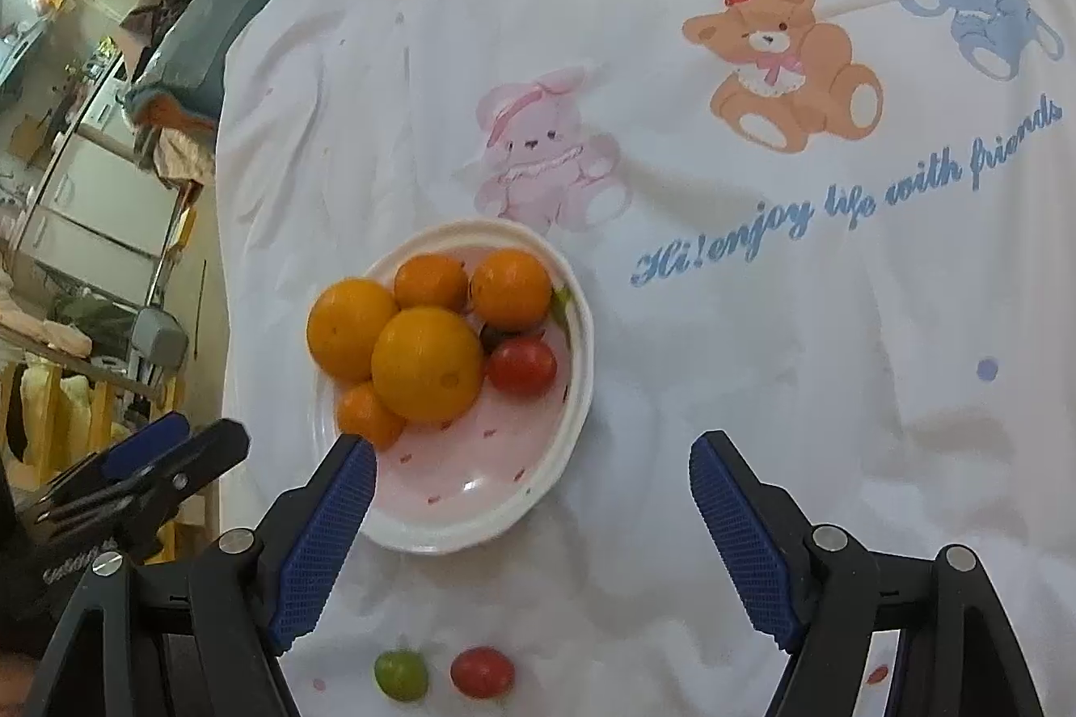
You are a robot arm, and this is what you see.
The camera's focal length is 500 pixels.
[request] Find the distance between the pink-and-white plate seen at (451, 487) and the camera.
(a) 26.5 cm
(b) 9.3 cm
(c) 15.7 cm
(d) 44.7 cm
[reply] (a)
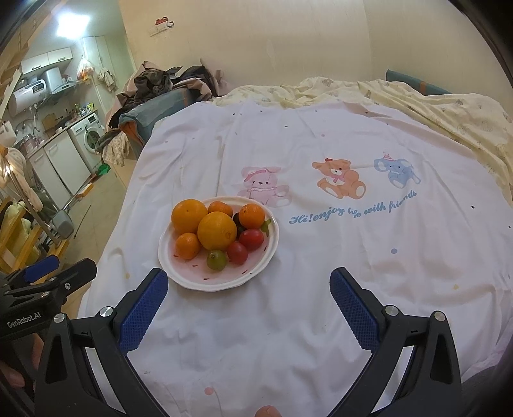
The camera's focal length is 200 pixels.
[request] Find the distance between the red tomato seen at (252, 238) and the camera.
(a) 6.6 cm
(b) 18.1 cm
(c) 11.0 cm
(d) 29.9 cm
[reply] (d)
